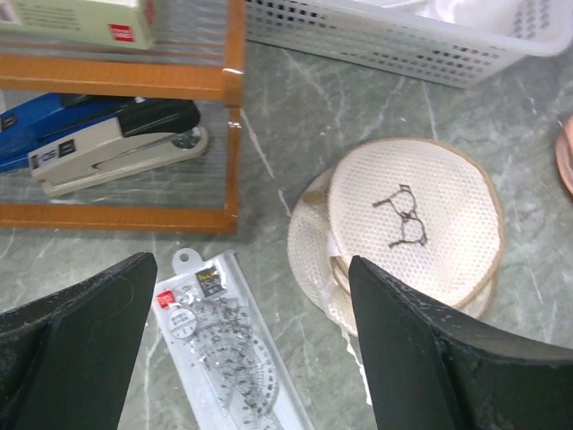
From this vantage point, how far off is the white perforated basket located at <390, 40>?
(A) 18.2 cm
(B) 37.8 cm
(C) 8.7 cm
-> B
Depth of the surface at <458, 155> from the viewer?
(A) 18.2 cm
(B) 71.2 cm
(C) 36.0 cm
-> C
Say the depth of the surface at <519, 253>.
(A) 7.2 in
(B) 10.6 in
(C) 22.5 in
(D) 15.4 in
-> D
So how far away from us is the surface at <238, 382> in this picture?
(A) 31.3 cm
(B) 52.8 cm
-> A
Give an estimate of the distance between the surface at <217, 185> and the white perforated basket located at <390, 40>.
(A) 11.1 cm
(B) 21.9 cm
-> B
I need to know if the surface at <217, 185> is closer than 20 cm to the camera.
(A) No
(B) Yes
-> A
